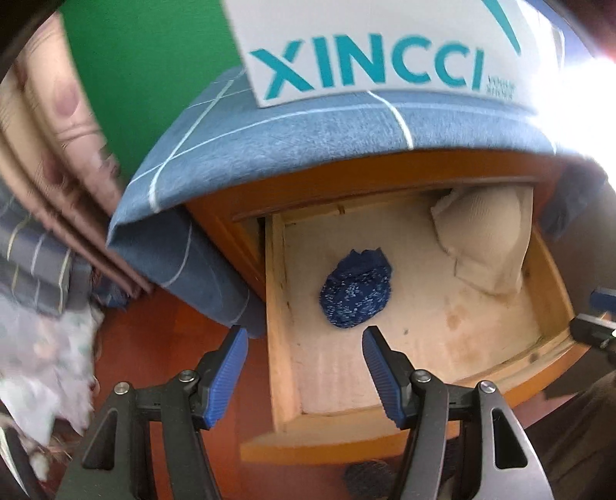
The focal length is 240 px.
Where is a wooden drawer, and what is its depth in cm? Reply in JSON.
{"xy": [467, 335], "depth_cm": 23.1}
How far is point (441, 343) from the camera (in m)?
0.236
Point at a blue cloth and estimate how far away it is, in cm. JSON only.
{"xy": [356, 290], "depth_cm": 25.4}
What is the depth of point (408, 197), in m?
0.348
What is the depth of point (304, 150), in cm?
9.3
